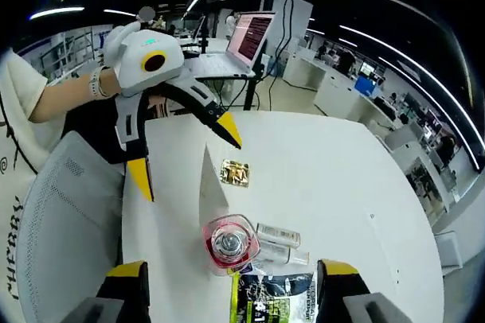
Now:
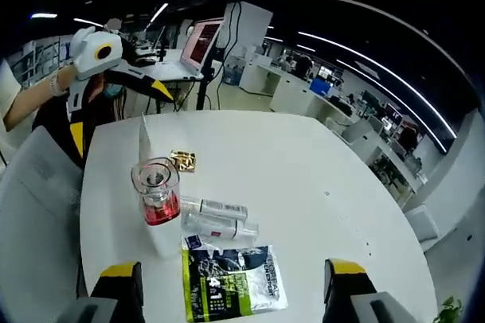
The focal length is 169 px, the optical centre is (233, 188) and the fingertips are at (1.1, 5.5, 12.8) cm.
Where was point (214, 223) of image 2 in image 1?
[269, 251]
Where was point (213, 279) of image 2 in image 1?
[260, 304]
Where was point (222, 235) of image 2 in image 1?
[274, 262]
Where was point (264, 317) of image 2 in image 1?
out of view
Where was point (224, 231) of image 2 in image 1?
[276, 259]
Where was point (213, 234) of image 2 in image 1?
[265, 260]
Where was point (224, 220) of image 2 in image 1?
[278, 248]
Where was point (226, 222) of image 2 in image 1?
[280, 250]
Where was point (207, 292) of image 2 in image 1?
[252, 315]
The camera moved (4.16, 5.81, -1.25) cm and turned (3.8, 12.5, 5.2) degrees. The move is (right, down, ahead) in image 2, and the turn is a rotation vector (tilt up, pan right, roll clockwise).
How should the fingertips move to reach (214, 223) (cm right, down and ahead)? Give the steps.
Same point in image 1: (269, 251)
Lens distortion: too large to triangulate
Estimated depth ≈ 26.0 cm
Right of the camera = (x - centre x) · depth / focal length = (214 - 233) · 26.0 / 169 = -2.9 cm
Down from the camera = (y - centre y) · depth / focal length = (223 - 188) · 26.0 / 169 = 5.4 cm
From the fingertips = (right, down, depth) - fingertips = (-2.9, 5.4, 26.0) - (1.1, 5.5, 12.8) = (-4.0, -0.1, 13.2) cm
Would the fingertips close on that exact spot? no
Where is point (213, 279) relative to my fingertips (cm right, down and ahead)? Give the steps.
Same point in image 1: (260, 304)
Lens distortion: too large to triangulate
Estimated depth ≈ 22.5 cm
Right of the camera ≈ -2.9 cm
Down from the camera ≈ 13.6 cm
From the fingertips = (right, down, depth) - fingertips = (-2.9, 13.6, 22.5) - (1.1, 5.5, 12.8) = (-4.0, 8.1, 9.7) cm
Would the fingertips close on that exact spot? no
